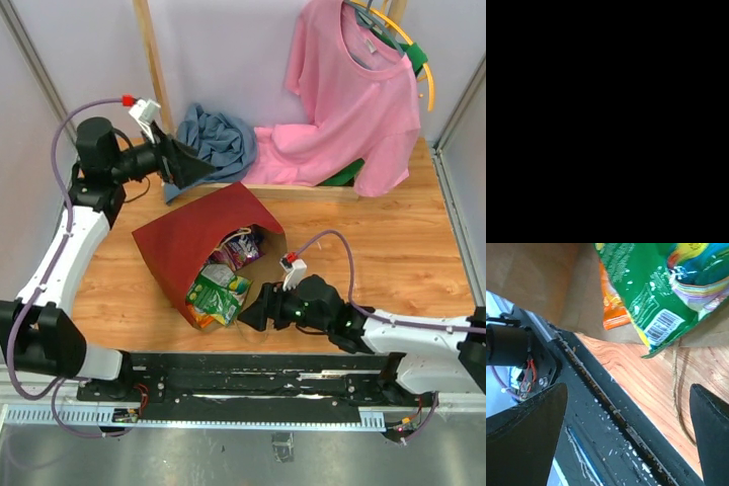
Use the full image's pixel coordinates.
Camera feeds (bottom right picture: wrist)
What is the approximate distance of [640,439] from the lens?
0.874 ft

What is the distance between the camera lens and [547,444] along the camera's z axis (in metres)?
0.125

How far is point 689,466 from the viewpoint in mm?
217

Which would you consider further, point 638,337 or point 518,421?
point 638,337

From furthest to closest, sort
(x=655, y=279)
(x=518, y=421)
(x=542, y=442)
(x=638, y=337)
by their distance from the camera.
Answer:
(x=638, y=337) → (x=655, y=279) → (x=542, y=442) → (x=518, y=421)

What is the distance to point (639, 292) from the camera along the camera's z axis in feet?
0.657

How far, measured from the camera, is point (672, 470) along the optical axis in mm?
233

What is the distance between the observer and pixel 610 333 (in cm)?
26.5

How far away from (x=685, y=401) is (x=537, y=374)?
25.8 cm

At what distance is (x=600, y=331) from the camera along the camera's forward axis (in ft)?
0.873

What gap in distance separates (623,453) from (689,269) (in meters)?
0.195

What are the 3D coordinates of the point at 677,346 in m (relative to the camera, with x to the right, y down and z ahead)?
(0.061, -0.015, 0.223)

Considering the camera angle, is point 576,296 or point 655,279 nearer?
point 655,279

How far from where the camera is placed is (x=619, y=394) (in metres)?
0.290

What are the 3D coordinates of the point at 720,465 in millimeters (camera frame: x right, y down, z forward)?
(42, 37, 94)

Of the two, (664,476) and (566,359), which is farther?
(566,359)

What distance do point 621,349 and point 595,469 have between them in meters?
0.140

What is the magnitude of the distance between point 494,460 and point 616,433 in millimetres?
213

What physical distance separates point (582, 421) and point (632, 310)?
6.73 inches

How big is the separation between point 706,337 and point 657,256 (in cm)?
7.0

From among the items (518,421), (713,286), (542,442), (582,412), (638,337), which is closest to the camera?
(518,421)

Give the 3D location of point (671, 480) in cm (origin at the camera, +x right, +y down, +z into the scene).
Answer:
(5.7, 10.4, 23.3)

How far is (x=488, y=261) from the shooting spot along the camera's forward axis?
0.694 ft
